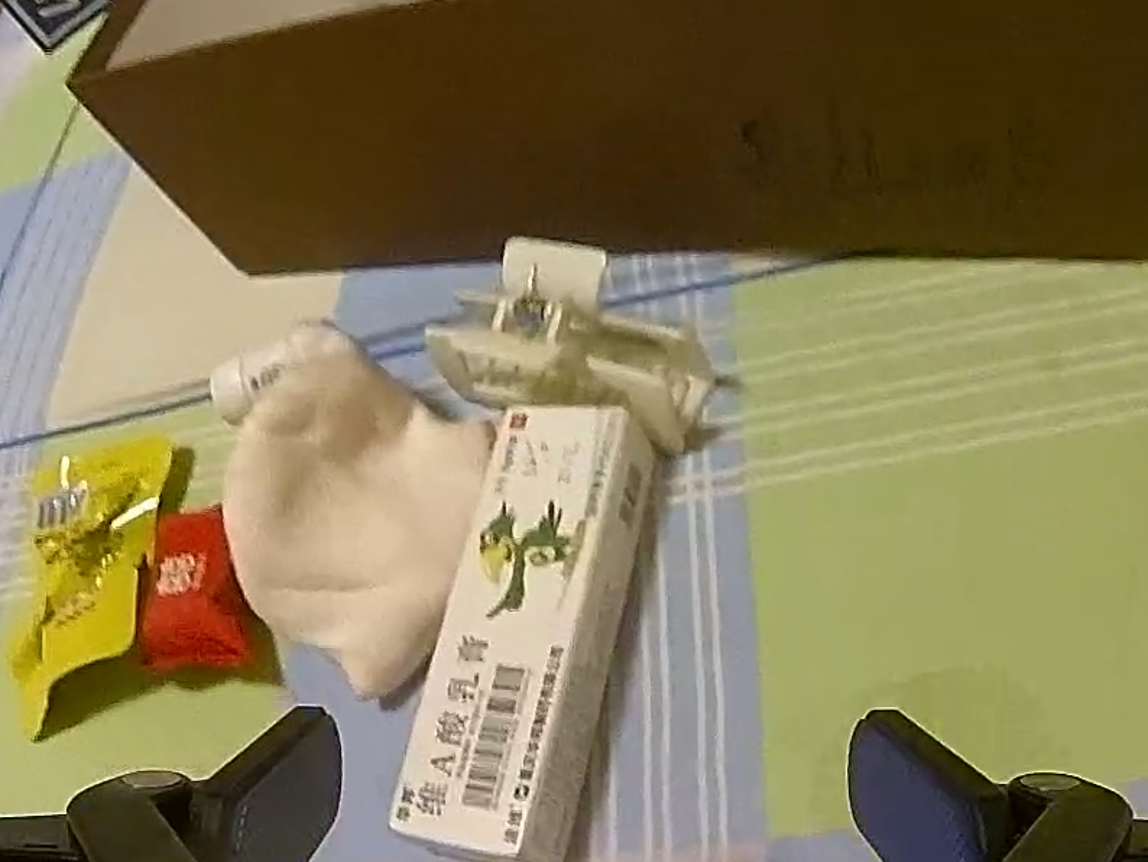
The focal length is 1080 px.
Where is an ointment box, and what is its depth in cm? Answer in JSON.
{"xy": [532, 642], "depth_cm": 27.4}
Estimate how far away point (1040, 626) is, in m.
0.26
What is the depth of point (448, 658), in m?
0.28
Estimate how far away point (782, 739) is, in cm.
26.7
